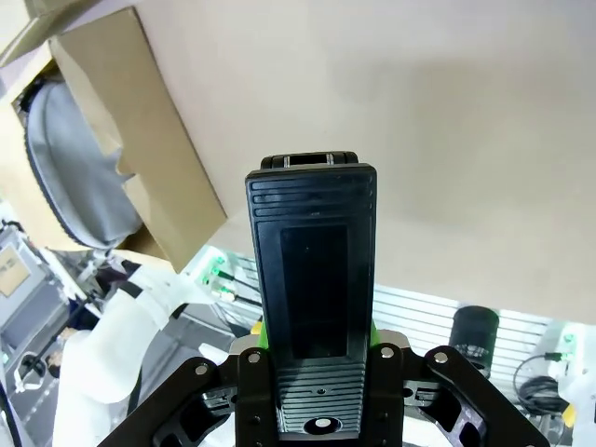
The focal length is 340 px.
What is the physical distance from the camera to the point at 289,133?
0.252m

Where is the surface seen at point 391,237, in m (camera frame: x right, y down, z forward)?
(0.078, 0.005, 0.275)

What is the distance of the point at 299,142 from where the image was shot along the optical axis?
253 mm

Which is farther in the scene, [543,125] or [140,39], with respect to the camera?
[140,39]

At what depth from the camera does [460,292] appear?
0.908 feet

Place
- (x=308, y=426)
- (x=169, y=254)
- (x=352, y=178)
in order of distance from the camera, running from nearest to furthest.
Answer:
(x=352, y=178) < (x=308, y=426) < (x=169, y=254)

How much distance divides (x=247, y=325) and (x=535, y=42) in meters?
0.899

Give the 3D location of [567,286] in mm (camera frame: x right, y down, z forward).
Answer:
(221, 45, 212)

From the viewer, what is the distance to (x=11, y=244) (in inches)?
83.34

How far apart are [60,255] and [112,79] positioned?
203.3cm

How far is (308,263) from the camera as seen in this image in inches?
3.75

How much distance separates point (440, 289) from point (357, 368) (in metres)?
0.207

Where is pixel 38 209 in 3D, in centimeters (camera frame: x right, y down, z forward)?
(-38.1, -3.1, 39.7)

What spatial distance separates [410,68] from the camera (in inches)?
6.99

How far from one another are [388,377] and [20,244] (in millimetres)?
3183

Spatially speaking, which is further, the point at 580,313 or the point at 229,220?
the point at 229,220

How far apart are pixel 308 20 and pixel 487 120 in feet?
0.412

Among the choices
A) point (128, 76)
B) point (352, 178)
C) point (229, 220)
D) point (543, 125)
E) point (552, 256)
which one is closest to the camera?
point (352, 178)

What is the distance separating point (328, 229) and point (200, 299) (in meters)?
0.664

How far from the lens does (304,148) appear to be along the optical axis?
0.256m

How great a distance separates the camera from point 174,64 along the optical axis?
0.252 metres

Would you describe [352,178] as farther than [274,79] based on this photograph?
No

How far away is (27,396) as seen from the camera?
9.888 ft
